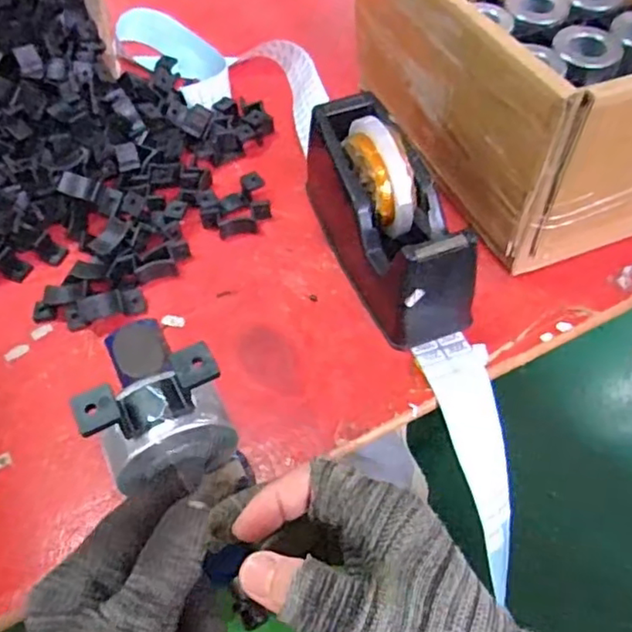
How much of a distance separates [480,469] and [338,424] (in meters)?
0.110

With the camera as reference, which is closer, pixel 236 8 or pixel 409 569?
pixel 409 569

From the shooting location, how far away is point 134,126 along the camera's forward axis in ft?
1.936

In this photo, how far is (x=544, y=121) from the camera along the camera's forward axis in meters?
0.394

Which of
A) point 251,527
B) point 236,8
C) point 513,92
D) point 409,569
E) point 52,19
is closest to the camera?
point 409,569

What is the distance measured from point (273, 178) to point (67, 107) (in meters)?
0.201

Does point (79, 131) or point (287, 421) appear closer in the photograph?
point (287, 421)

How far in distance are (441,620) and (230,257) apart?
0.377 m

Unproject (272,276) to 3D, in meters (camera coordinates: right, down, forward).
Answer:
(-0.038, -0.035, 0.529)

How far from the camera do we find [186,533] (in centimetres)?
25.7

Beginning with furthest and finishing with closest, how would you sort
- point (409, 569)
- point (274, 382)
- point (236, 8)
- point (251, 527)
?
point (236, 8), point (274, 382), point (251, 527), point (409, 569)

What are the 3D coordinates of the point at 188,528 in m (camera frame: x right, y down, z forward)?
(-0.054, 0.090, 0.258)

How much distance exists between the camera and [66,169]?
542 millimetres

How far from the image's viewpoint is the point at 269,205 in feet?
1.822

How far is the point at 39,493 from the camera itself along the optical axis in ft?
1.400

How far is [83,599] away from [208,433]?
0.086 metres

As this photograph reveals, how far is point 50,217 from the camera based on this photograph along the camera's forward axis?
1.784 ft

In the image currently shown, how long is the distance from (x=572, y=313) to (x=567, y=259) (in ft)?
0.175

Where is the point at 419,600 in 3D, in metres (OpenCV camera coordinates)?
(0.039, 0.106, 0.227)

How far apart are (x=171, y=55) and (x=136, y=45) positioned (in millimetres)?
45

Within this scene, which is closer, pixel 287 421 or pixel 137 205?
pixel 287 421

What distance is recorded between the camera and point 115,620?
0.780 ft

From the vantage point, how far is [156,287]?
1.714 ft
